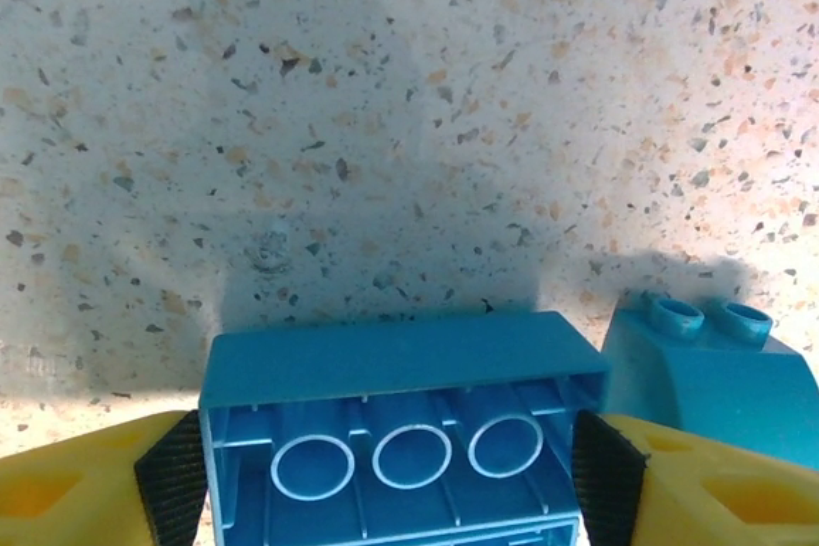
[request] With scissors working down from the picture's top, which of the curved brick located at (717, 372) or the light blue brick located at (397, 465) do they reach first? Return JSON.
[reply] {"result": "the curved brick"}
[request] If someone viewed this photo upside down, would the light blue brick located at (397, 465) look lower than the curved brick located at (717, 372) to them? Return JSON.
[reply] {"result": "no"}
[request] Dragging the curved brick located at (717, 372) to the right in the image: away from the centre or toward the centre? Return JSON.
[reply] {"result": "away from the centre"}
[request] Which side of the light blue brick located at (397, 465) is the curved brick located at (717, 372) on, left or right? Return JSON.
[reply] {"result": "right"}
